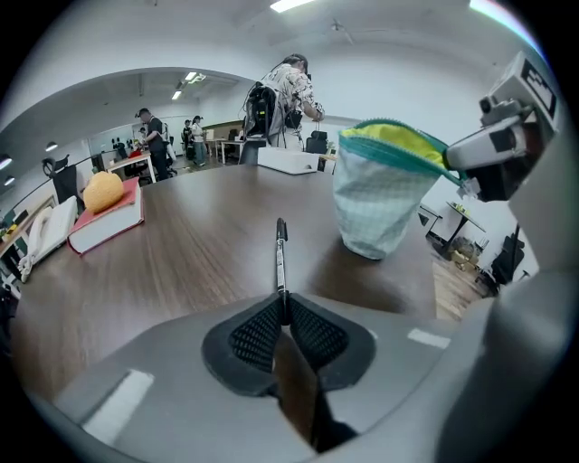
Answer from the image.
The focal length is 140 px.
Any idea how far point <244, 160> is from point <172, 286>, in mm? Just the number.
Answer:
1104
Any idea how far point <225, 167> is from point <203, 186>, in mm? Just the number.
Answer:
275
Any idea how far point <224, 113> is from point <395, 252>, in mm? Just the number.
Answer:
5670
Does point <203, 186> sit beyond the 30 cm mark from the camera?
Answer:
yes
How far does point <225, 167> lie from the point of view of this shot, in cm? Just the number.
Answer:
58.8
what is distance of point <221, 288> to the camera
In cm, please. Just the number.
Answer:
13.3
